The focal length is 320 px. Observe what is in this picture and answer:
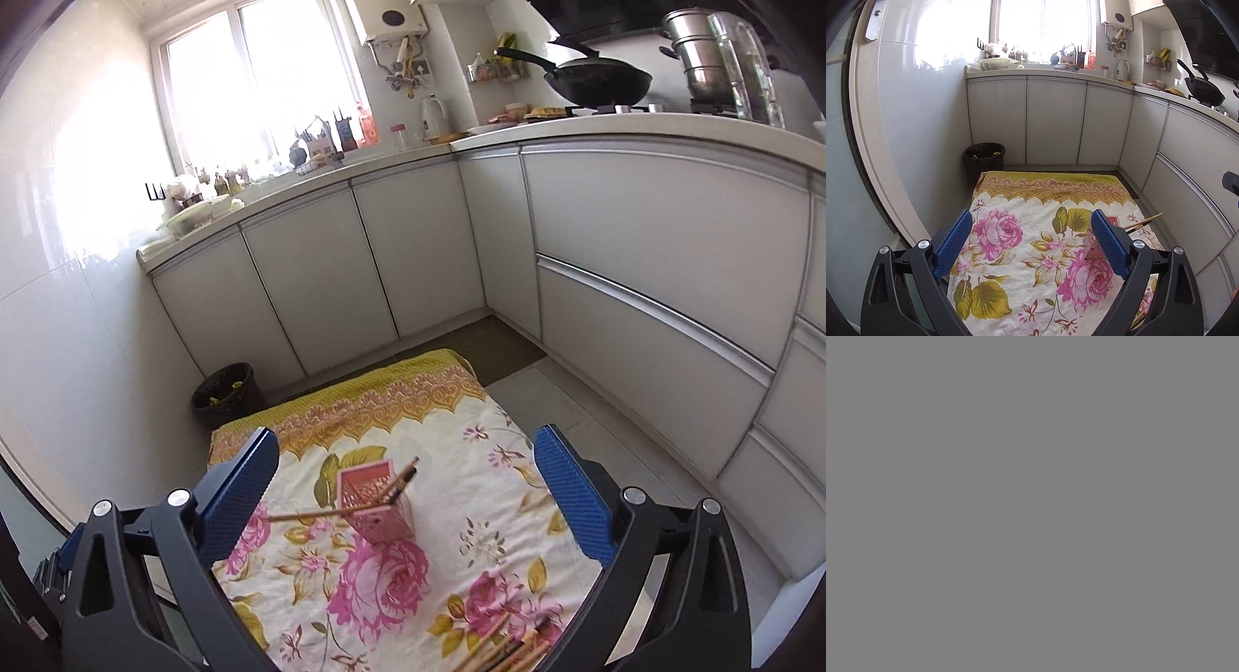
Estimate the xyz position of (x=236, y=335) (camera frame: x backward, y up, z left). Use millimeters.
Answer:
(-1066, 23, 640)

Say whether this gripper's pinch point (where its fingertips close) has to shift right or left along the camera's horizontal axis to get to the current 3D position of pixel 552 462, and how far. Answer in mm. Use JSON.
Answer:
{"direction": "right", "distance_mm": 49}

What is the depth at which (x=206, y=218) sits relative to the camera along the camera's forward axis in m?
1.049

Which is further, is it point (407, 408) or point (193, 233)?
point (193, 233)

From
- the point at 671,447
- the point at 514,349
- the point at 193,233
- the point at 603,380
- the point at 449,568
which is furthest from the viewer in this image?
the point at 514,349

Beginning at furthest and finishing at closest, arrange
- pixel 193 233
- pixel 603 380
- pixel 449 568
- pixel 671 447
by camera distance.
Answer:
pixel 193 233 > pixel 603 380 > pixel 671 447 > pixel 449 568

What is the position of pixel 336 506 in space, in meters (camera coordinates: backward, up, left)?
(-0.453, -0.265, 0.115)

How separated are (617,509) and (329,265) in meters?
1.112

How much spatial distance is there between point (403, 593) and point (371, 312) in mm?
1005

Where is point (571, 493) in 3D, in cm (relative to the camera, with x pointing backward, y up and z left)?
(-8.1, -4.7, -5.1)

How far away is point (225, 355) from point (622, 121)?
137.5 centimetres

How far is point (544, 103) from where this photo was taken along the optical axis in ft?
3.402

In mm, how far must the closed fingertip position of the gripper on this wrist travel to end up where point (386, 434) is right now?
460

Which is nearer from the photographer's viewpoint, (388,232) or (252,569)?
(252,569)

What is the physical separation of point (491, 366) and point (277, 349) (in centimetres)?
80.5

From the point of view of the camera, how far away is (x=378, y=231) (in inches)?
42.46

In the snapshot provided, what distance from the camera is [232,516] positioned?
75mm

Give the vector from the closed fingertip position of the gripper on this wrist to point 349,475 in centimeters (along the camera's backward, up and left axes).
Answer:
(-26.6, -14.1, 7.7)

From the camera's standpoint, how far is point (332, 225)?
101.8 cm

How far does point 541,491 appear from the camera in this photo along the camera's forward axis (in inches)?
15.17

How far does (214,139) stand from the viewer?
3.975ft

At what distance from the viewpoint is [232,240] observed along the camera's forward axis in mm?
925

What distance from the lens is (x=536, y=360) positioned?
1.099 metres

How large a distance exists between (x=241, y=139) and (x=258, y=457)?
1.810 metres

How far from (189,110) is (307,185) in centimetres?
117.0

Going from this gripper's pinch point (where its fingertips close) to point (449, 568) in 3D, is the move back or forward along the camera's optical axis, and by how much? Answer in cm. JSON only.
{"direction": "forward", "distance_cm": 20.1}

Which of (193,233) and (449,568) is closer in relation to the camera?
(449,568)
